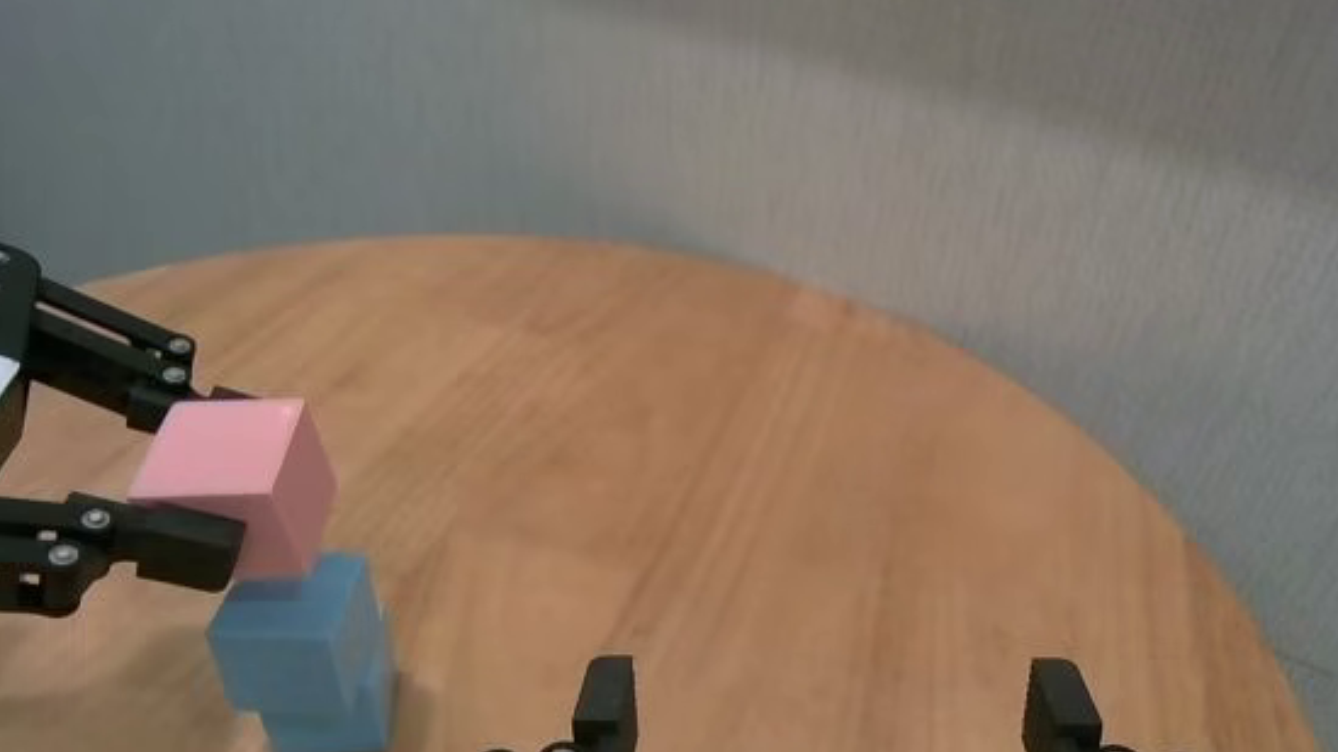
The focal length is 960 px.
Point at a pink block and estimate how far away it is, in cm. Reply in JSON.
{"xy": [242, 461], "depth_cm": 21.2}
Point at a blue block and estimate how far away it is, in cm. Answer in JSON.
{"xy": [290, 643], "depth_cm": 23.4}
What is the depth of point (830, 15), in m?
0.45
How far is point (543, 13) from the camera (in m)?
0.53
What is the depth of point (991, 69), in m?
0.43
